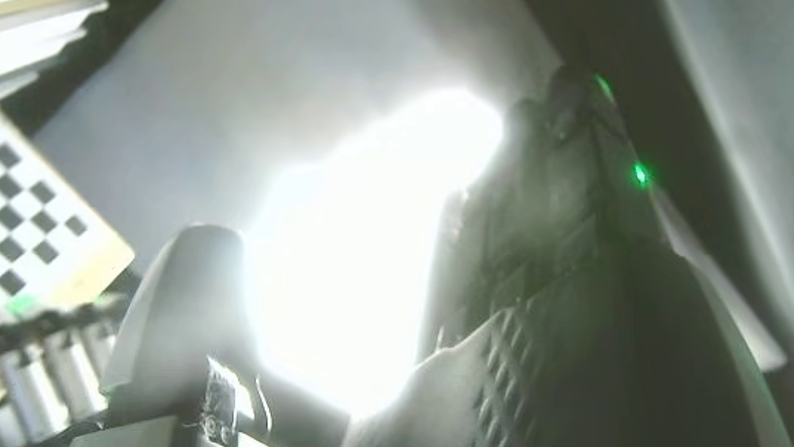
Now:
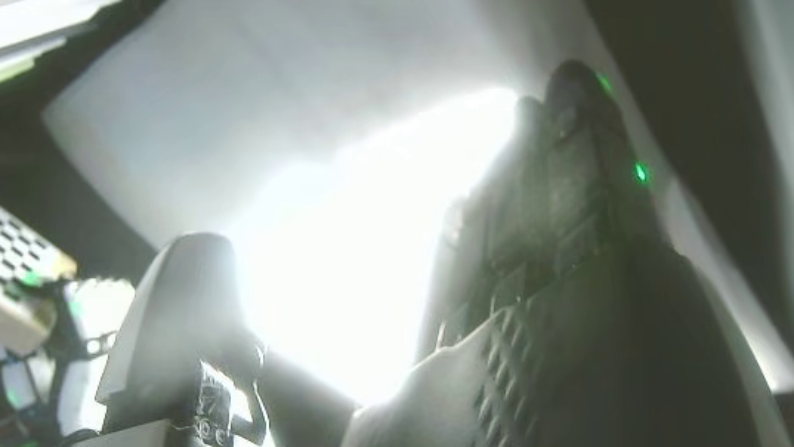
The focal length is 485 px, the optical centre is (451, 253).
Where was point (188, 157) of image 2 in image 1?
[164, 183]
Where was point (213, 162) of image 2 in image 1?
[188, 186]
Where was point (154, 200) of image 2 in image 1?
[134, 228]
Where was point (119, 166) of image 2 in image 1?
[98, 198]
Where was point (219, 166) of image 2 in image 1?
[194, 189]
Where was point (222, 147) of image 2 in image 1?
[196, 170]
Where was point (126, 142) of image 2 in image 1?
[104, 174]
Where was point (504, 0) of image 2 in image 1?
[449, 11]
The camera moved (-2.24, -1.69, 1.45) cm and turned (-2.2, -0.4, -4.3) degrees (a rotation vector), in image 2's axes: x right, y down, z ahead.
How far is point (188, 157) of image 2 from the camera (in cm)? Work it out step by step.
In image 1: (164, 183)
Lens distortion: small
Corrected for the turn = (164, 183) rotated by (2.2, 0.4, 4.3) degrees = (173, 143)
Parallax in x = 173 - 188 = -15 px
Pixels from centre = 173 - 451 = -278 px
Depth = (focal length * move right - pixels from centre * move ahead) / parallax = (485 * (-2.24) - (-278) * 1.45) / (-15) = (-1086.4 - (-403.1)) / (-15) = -683.3 / (-15) = 45.6 cm
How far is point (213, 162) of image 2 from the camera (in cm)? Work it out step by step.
In image 1: (188, 186)
Lens distortion: small
Corrected for the turn = (188, 186) rotated by (2.2, 0.4, 4.3) degrees = (197, 148)
Parallax in x = 197 - 213 = -16 px
Pixels from centre = 197 - 451 = -254 px
Depth = (focal length * move right - pixels from centre * move ahead) / parallax = (485 * (-2.24) - (-254) * 1.45) / (-16) = (-1086.4 - (-368.3)) / (-16) = -718.1 / (-16) = 44.9 cm
